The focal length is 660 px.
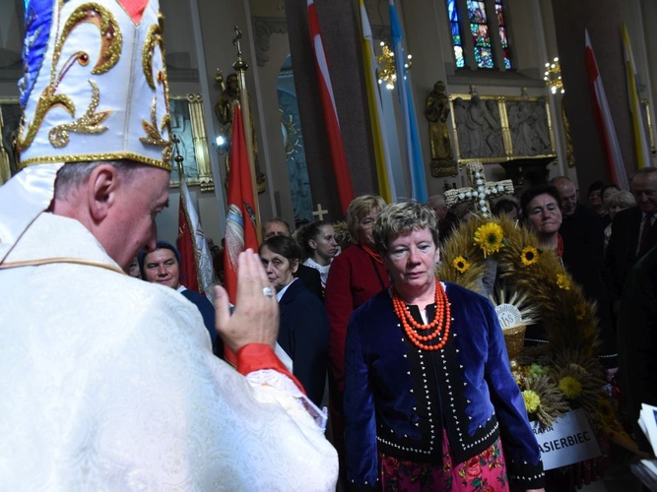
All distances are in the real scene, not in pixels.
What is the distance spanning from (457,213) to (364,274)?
8.40 feet

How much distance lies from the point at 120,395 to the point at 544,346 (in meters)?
2.90

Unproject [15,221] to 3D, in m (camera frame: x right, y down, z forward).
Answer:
(-0.60, -0.05, 1.26)

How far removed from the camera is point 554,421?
3.24m

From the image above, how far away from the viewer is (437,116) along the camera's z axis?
15098 mm

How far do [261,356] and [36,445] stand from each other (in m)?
0.51

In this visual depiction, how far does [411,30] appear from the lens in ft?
50.2

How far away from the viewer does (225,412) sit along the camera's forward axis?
1.17m

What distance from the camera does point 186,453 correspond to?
1103 millimetres

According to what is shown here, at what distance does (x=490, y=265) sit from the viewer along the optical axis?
350 centimetres

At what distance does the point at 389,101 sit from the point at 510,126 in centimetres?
660

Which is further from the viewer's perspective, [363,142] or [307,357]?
[363,142]

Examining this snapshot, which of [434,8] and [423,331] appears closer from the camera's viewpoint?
[423,331]

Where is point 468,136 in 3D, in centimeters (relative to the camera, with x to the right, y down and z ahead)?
(349, -274, 1646)

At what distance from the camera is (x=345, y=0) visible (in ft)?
20.0

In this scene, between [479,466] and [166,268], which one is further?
[166,268]

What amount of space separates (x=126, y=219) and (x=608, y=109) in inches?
361

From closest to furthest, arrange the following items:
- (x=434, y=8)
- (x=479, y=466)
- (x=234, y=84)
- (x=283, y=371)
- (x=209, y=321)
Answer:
(x=283, y=371), (x=479, y=466), (x=209, y=321), (x=234, y=84), (x=434, y=8)

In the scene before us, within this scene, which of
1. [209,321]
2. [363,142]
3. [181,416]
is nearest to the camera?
[181,416]

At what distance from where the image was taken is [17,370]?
1.10 metres

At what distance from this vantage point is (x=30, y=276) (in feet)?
3.93

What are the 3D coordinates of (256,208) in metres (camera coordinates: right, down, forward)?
(-0.54, -0.28, 4.94)

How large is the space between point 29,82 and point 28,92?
0.07ft
